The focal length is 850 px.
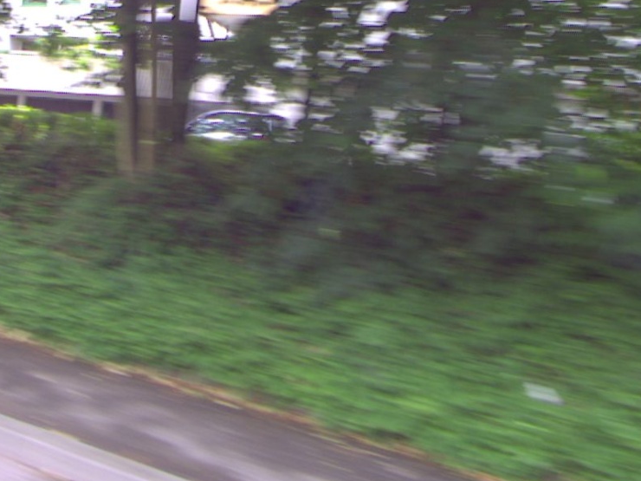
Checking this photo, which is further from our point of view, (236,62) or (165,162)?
(165,162)

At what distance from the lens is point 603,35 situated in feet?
27.3

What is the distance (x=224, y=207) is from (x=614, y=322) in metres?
2.83

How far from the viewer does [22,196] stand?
27.2 ft

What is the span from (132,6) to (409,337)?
405 cm

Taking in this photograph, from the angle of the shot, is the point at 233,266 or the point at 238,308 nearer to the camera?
the point at 238,308

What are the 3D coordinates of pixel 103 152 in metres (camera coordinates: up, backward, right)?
(0.92, -9.18, -2.38)

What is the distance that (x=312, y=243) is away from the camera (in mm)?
6552

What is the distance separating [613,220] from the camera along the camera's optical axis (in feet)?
19.4

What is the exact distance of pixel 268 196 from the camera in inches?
325

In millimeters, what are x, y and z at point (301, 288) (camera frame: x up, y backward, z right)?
(-345, -6609, -165)

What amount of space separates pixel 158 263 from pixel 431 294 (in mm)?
2123

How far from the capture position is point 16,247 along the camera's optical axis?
715cm

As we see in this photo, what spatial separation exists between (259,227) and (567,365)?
9.99 feet

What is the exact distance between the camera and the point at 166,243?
7.30 meters

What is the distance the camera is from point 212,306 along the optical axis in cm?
618

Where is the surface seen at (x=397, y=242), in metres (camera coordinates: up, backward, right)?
(0.00, -6.99, 0.56)

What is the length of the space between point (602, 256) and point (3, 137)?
7309 millimetres

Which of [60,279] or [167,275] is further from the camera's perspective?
[167,275]

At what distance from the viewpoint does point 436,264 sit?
673cm

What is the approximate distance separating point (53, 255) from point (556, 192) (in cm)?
372

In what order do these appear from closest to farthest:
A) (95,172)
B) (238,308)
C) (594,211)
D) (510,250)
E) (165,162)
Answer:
(594,211) < (238,308) < (510,250) < (165,162) < (95,172)

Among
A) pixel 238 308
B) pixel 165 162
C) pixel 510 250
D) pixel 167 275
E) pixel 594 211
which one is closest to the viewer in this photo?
pixel 594 211
